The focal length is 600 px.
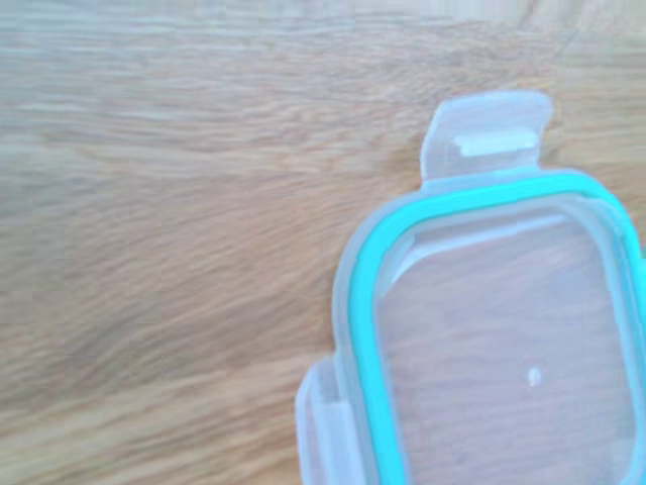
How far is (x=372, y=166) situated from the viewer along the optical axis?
0.609ft

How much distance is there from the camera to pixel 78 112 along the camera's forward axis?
0.486ft

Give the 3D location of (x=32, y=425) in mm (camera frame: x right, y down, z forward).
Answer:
(-66, 40, 136)

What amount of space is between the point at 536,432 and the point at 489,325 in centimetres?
4.0

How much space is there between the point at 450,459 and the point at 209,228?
4.00 inches

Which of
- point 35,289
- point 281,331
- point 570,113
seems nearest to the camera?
point 35,289

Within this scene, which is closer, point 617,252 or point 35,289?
point 35,289

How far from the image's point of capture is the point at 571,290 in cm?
21.9

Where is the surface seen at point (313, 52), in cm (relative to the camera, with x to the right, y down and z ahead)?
(-0.5, -5.8, 18.1)

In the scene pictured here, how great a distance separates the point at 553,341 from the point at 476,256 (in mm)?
43

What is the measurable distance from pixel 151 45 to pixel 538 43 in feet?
0.463

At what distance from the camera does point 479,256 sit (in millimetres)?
201

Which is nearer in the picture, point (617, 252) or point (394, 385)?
point (394, 385)

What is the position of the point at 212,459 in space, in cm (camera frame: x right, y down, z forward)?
(-3.0, 5.4, 15.3)

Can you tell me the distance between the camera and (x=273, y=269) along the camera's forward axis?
0.546 ft

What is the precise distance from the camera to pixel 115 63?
0.154 metres

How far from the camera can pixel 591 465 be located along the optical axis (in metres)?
0.214

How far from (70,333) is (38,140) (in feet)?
0.150

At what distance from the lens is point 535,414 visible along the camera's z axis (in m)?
0.205

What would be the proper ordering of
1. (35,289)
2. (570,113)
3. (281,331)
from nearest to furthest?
(35,289)
(281,331)
(570,113)

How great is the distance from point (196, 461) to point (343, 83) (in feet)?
0.375

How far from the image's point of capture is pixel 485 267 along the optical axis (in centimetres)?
20.1

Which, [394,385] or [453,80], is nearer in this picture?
[394,385]
